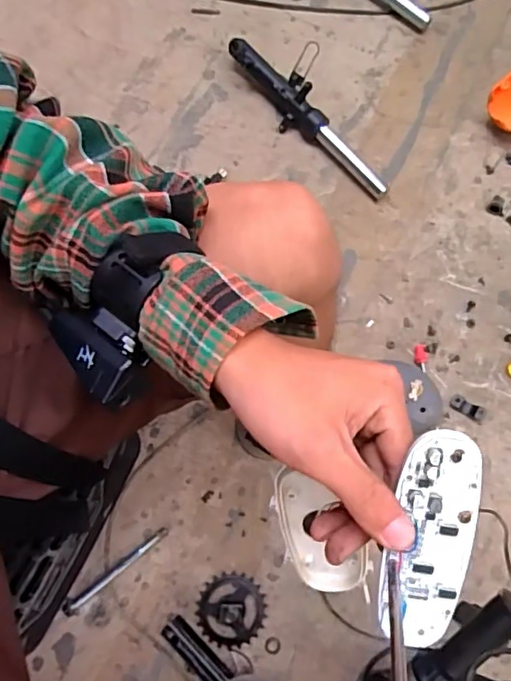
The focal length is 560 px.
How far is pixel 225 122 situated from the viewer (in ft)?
2.94

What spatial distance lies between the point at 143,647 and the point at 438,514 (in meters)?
0.59

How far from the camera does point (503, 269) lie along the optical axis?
0.83 m

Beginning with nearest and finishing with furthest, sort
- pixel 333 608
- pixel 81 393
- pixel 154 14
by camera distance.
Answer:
1. pixel 81 393
2. pixel 333 608
3. pixel 154 14

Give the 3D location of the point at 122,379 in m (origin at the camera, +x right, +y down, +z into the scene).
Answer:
(-0.072, 0.022, 0.324)

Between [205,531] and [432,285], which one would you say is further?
[432,285]

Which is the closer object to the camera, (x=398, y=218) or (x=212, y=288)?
(x=212, y=288)

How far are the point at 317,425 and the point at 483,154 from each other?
2.586 ft

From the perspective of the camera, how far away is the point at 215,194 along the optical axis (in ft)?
1.25

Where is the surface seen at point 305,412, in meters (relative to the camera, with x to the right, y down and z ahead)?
(0.025, 0.034, 0.263)

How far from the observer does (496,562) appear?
2.367 feet

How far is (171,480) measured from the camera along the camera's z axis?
0.77 m

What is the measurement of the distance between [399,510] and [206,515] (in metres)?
0.53

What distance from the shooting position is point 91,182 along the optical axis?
320 mm

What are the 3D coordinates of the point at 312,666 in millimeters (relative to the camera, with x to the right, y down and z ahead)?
(75, 401, 697)

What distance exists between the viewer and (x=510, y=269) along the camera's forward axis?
2.734ft

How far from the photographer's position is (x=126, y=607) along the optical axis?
0.73 metres

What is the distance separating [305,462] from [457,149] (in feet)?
2.59

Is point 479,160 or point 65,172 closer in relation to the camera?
point 65,172

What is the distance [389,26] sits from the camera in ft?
3.00

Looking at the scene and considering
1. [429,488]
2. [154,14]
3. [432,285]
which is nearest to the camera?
[429,488]

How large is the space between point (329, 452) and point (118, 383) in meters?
0.13

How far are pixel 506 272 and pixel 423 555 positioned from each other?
26.51 inches
